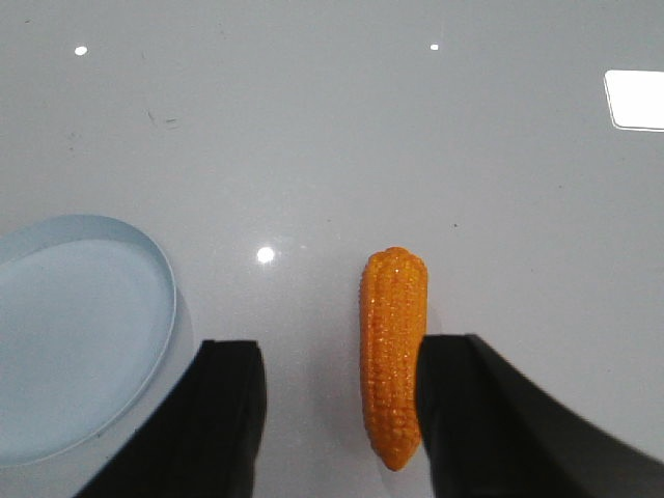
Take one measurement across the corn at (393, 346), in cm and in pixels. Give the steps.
True size ≈ 13.6 cm
Endpoints: (393, 247), (393, 470)
Size in the image = 470 − 247 = 223 px
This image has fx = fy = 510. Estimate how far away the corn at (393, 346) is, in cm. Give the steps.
Depth = focal length × true size ÷ size in the image = 510 × 13.6 ÷ 223 = 31.1 cm
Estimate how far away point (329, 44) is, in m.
0.53
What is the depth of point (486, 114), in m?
0.46
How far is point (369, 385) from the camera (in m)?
0.30
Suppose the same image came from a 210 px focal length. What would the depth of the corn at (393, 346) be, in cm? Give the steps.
Depth = focal length × true size ÷ size in the image = 210 × 13.6 ÷ 223 = 12.8 cm
